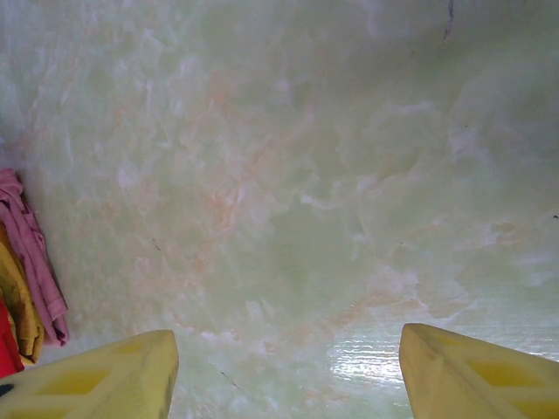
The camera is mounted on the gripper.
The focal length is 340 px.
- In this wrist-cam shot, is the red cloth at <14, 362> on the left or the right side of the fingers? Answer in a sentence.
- To center on the red cloth at <14, 362>, the arm must translate left.
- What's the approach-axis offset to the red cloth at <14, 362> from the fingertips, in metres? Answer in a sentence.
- Along the gripper's pointing direction, the red cloth at <14, 362> lies ahead of the fingertips by 0.205 m.
